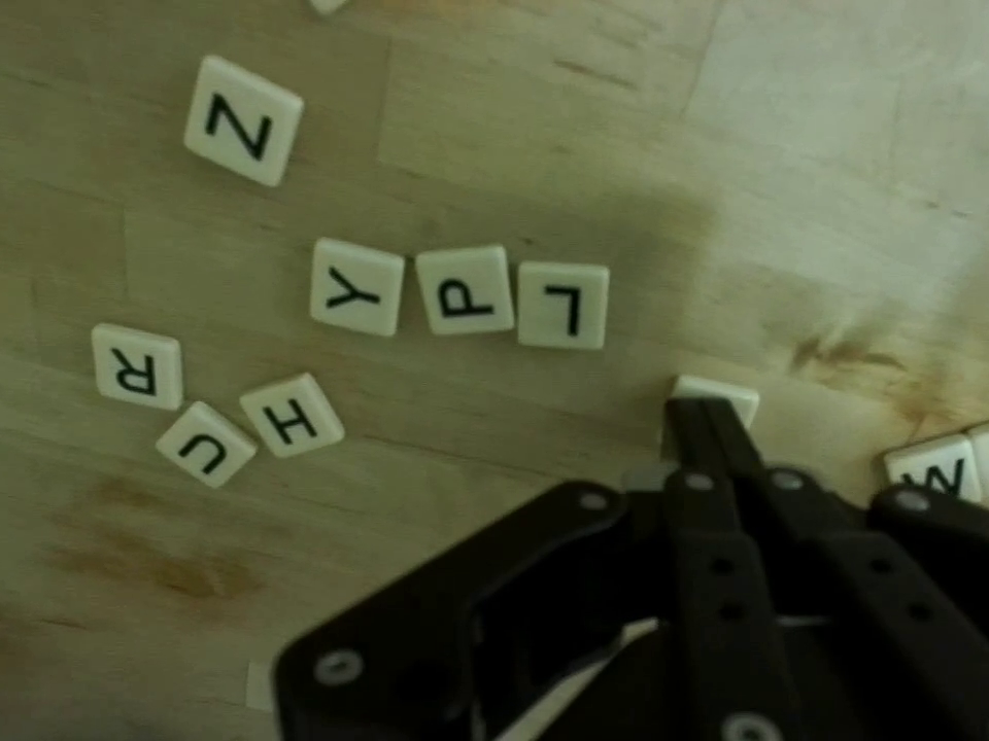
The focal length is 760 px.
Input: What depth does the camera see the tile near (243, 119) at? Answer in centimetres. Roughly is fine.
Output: 14
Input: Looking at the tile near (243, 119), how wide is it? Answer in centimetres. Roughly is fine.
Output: 2
